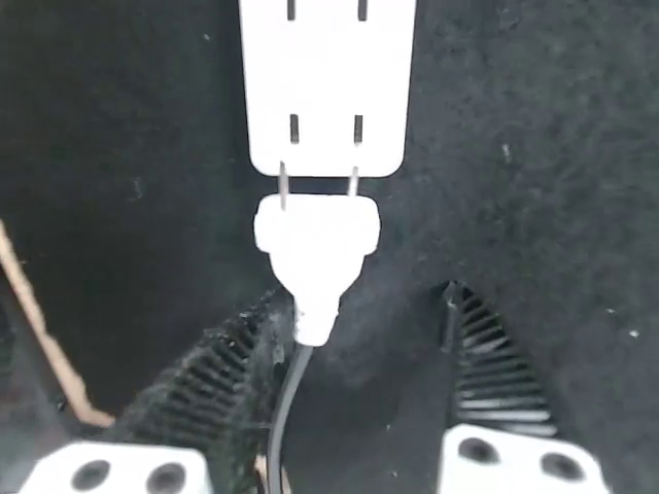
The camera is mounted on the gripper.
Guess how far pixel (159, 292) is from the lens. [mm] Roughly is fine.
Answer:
It's about 119 millimetres away.
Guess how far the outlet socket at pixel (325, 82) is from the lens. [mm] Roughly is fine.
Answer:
It's about 90 millimetres away.
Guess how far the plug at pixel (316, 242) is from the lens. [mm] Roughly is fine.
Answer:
It's about 95 millimetres away.
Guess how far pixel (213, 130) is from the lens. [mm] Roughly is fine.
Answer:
It's about 102 millimetres away.
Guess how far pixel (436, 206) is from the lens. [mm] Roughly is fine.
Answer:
It's about 109 millimetres away.
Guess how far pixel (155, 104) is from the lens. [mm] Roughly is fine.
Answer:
It's about 100 millimetres away.
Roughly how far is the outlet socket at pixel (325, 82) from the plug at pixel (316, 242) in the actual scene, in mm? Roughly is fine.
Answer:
I get 31 millimetres.
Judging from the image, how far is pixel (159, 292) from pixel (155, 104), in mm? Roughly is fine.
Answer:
Around 47 millimetres, point to point.
